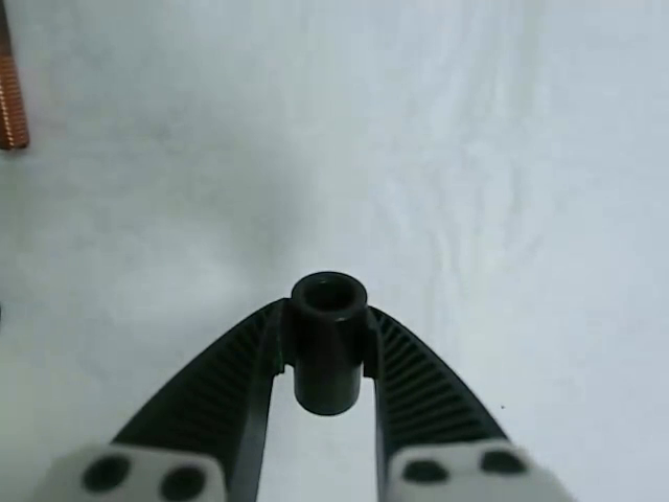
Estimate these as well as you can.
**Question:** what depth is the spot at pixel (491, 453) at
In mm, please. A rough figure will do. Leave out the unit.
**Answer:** 77

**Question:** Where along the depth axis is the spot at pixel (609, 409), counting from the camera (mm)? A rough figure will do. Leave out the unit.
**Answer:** 177

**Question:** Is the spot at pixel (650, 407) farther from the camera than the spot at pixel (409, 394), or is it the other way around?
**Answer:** spot at pixel (650, 407)

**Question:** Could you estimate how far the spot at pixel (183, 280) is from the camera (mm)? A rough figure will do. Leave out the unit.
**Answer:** 167

